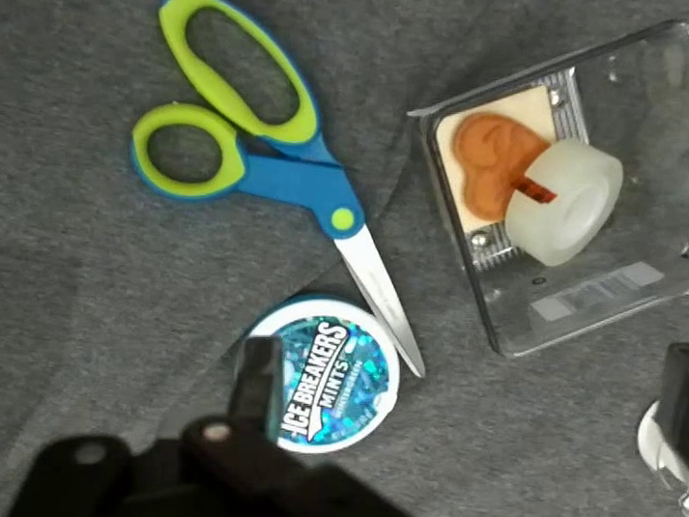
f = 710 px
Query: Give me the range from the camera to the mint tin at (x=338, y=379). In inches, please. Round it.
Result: 13 in
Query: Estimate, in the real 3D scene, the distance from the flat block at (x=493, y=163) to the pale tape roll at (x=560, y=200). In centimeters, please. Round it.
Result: 3 cm
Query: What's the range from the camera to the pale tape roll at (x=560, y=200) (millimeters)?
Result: 300 mm
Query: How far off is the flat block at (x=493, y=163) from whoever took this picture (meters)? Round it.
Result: 0.31 m
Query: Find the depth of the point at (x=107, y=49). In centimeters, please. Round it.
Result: 31 cm
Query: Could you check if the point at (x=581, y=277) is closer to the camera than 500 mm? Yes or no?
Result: yes
